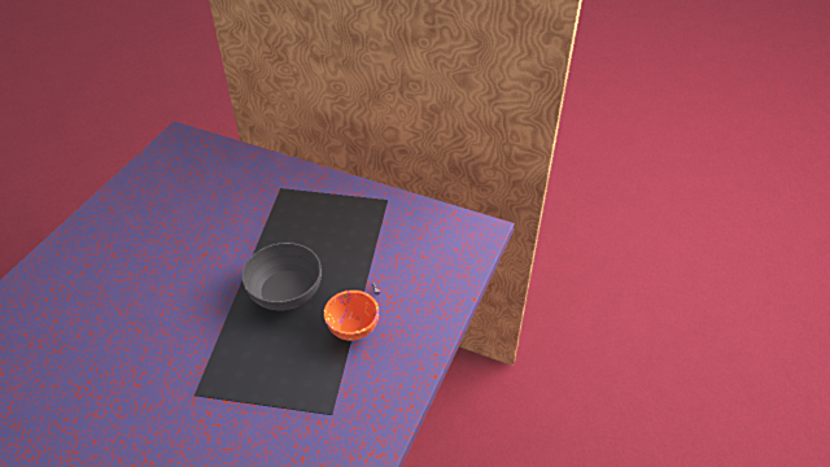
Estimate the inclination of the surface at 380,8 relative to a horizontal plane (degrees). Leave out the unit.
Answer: 90
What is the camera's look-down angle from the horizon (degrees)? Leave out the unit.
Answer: 46
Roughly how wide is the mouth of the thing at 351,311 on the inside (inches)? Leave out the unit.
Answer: 3
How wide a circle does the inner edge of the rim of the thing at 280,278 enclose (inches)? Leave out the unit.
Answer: 5
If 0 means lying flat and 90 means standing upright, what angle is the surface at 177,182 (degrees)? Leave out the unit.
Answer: 0
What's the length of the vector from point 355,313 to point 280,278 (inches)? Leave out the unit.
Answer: 6
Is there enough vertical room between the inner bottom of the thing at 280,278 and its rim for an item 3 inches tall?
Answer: No
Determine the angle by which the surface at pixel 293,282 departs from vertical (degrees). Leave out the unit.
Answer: 90
